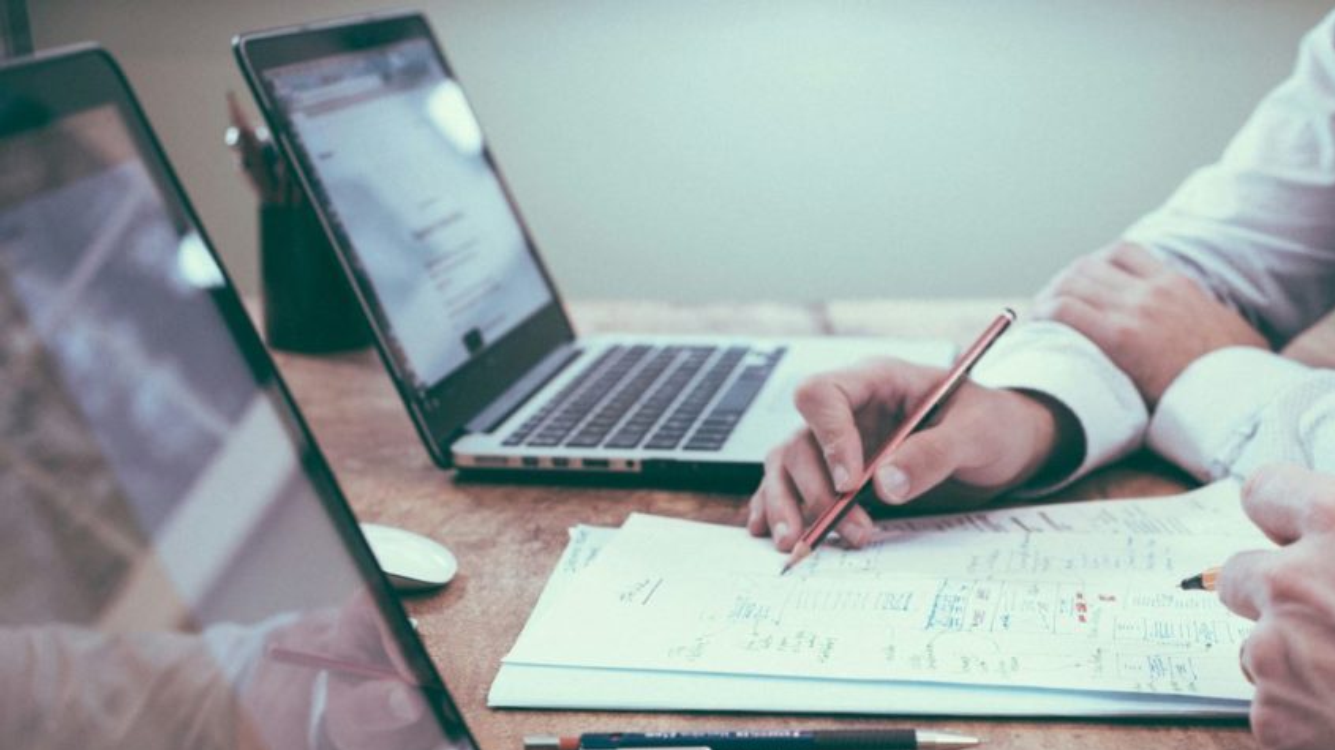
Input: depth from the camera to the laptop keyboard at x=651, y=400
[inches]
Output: 38
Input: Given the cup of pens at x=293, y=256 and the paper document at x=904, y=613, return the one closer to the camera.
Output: paper document
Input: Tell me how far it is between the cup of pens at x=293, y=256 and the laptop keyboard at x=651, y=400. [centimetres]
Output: 26
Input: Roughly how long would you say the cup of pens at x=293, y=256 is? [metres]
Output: 0.15
